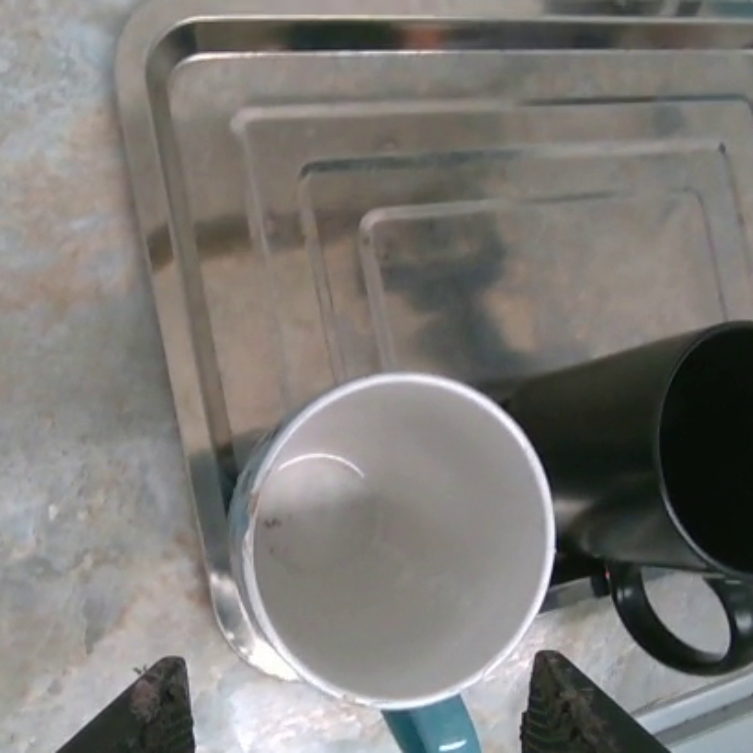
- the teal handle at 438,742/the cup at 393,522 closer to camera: the teal handle
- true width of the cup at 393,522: 8.2cm
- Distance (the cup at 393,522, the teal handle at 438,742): 8.4cm
